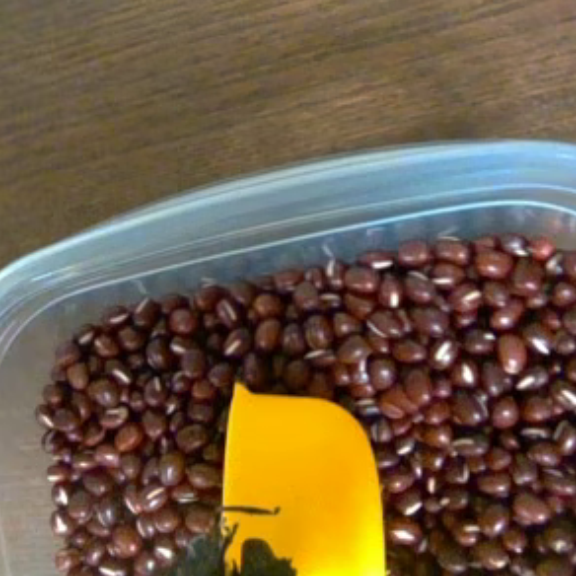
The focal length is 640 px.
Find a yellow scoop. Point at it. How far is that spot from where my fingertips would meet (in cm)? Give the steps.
Where the fingertips would meet: pixel (234, 570), depth ~ 9.5 cm
Yellow scoop: pixel (300, 466), depth ~ 12.1 cm
Forward = object depth - fingertip depth = 12.1 - 9.5 = 2.6 cm
Right of the fingertips ~ 1.3 cm
Down from the fingertips ~ -1.0 cm
Distance = sqrt(forward**2 + right**2 + down**2) = sqrt(2.6**2 + 1.3**2 + (-1.0)**2) = 3.1 cm
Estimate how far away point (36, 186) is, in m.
0.214
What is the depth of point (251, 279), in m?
0.150
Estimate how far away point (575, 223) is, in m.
0.118
